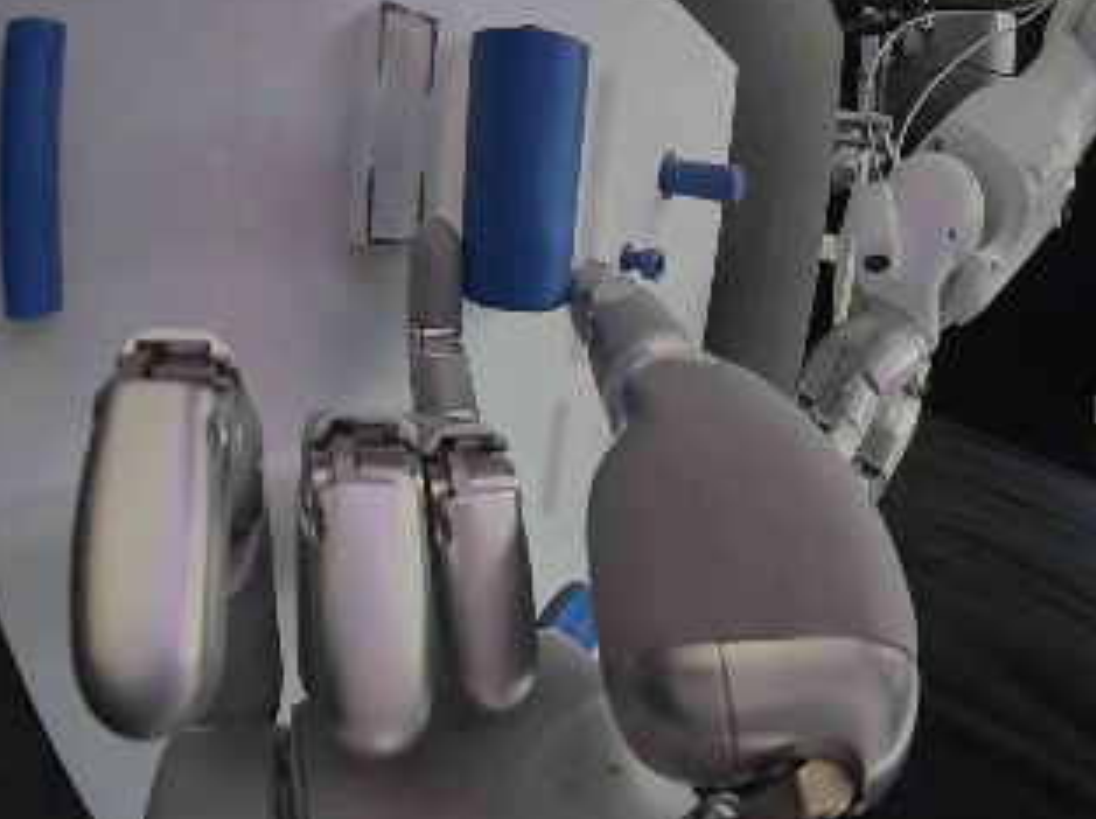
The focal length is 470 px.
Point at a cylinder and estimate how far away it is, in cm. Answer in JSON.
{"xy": [526, 96], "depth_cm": 11.1}
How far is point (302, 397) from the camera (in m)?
0.130
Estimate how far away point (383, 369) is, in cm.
14.9
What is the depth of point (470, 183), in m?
0.122
